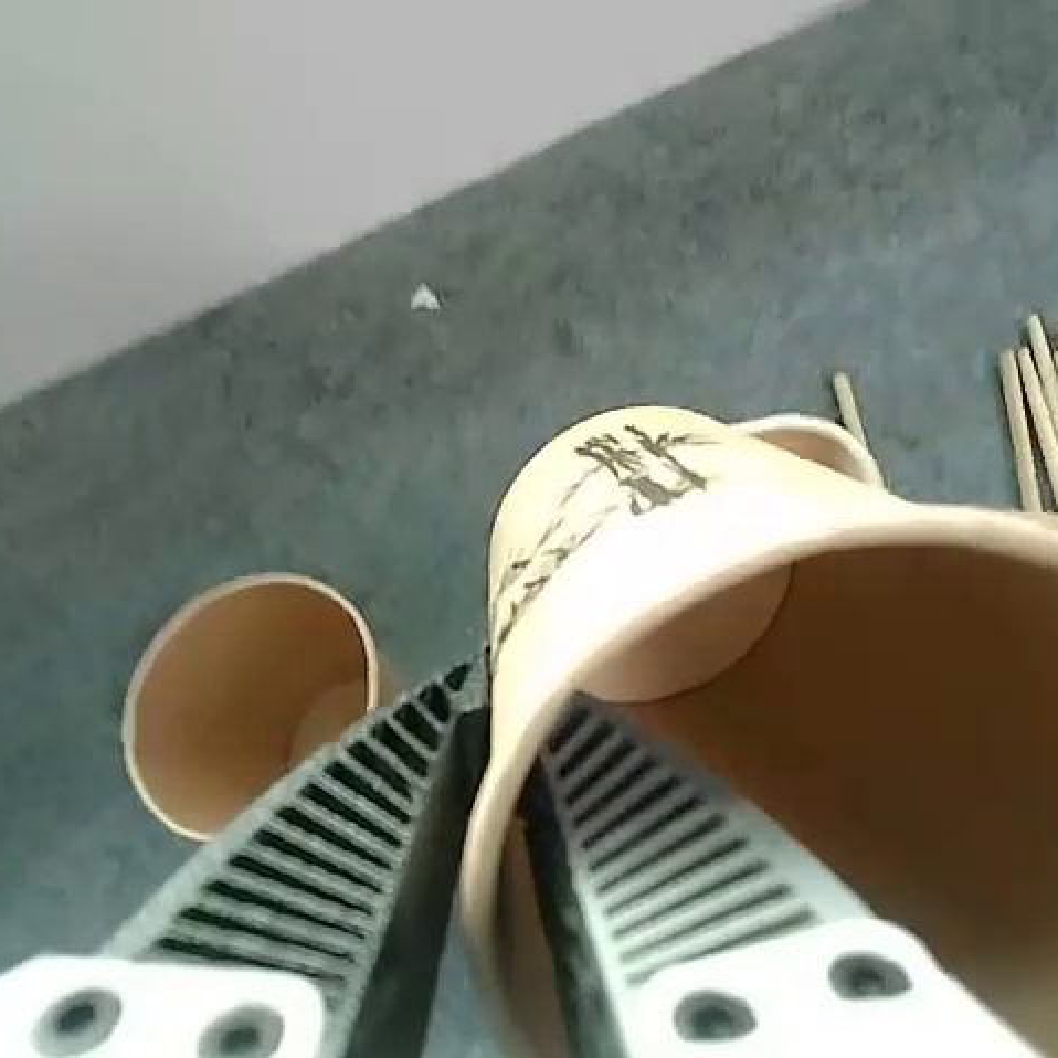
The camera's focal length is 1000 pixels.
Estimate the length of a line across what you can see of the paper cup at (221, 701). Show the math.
True span ≈ 7.7 cm
Edge pixels: (131, 774), (347, 602)
Apparent span = √((347 − 131)² + (774 − 602)²) = 276 px
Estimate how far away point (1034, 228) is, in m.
0.400
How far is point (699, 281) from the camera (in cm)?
42.0
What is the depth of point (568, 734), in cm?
11.2
